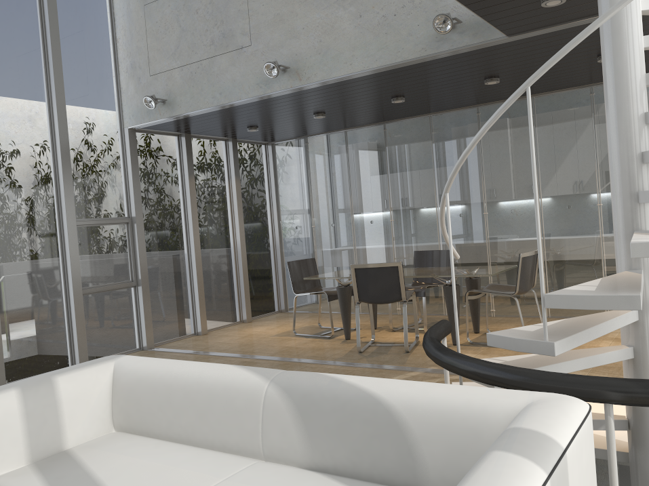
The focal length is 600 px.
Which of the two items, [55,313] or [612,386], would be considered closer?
[612,386]

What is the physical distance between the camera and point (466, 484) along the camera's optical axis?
1487mm

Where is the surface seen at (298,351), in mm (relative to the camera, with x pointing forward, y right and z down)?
(6534, -287, 1176)

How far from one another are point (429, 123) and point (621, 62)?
500 cm

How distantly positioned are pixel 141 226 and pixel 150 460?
5000 mm

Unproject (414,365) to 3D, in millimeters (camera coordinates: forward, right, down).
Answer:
(5542, 828, 1121)

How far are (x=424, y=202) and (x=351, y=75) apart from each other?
3.06 m

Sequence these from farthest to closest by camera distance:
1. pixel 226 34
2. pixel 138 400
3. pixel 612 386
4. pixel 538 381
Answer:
pixel 226 34 → pixel 138 400 → pixel 538 381 → pixel 612 386

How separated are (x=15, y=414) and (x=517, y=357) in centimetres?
245

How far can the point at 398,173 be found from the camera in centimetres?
827

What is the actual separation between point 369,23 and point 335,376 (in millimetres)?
3732

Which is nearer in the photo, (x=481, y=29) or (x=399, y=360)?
(x=481, y=29)

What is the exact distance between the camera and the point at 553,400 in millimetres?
2014

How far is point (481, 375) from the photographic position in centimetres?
263

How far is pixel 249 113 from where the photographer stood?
6.92 m

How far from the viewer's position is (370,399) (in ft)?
7.68

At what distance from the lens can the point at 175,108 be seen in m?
6.71

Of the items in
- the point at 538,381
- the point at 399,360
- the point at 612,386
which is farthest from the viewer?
the point at 399,360

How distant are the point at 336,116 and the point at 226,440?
218 inches

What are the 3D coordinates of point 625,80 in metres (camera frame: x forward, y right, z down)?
(3.06, 1.53, -0.83)

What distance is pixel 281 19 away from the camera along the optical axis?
582 cm

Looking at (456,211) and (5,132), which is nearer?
(5,132)

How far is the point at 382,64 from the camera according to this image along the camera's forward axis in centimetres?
526
